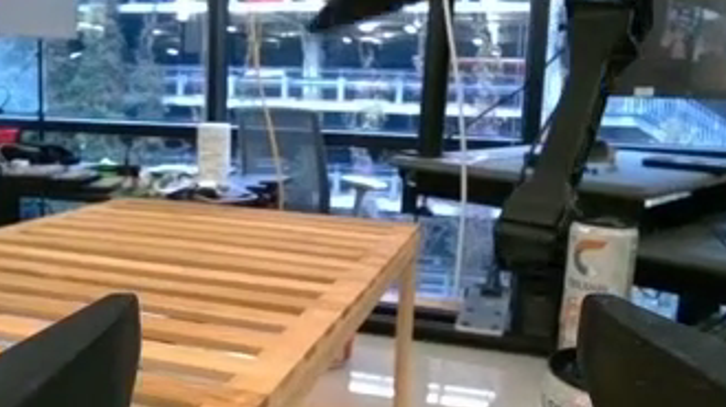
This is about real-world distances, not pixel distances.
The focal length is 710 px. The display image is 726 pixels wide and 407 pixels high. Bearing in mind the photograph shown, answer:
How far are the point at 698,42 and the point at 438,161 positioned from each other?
17.10 inches

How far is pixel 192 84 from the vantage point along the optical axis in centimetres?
342.7

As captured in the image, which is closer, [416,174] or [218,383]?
[218,383]

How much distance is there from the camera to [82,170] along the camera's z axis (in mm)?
2595

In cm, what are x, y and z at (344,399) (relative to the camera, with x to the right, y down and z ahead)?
(-1.7, 16.7, 61.2)

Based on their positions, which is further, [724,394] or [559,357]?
[559,357]

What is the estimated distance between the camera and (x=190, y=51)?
3.408m

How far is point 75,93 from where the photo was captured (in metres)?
3.488

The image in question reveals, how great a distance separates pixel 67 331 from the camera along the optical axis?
0.088 meters

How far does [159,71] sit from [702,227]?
110.90 inches

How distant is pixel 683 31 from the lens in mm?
1089

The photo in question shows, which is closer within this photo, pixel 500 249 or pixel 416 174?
pixel 500 249

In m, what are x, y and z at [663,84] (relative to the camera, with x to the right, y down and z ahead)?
(0.432, -0.173, 1.079)

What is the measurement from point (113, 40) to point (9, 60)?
0.585m

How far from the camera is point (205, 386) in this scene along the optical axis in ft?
0.741

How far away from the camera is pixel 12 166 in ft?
8.400

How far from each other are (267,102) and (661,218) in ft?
7.728

